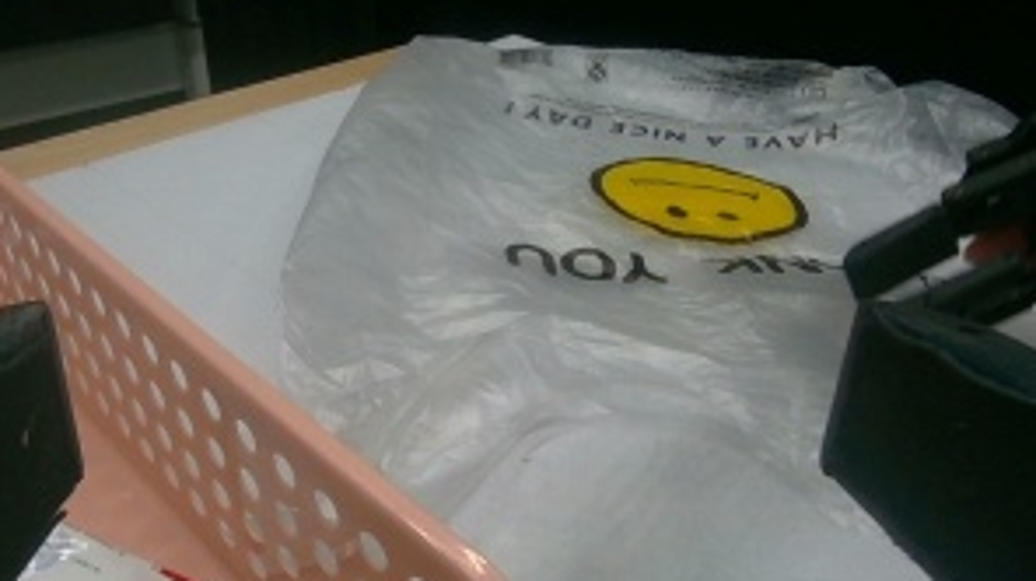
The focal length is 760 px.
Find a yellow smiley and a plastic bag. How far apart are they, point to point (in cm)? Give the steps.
Yellow smiley: pixel (698, 201), depth ≈ 42.6 cm
Plastic bag: pixel (589, 208), depth ≈ 41.5 cm
Gap in the image plane ≈ 6.4 cm
Depth gap = 42.6 - 41.5 = 1.1 cm
Distance = √(gap in the image plane² + depth gap²) = √(6.4² + 1.1²) = 6.5 cm
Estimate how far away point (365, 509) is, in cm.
15.2
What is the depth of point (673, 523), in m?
0.249
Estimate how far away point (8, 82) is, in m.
1.533
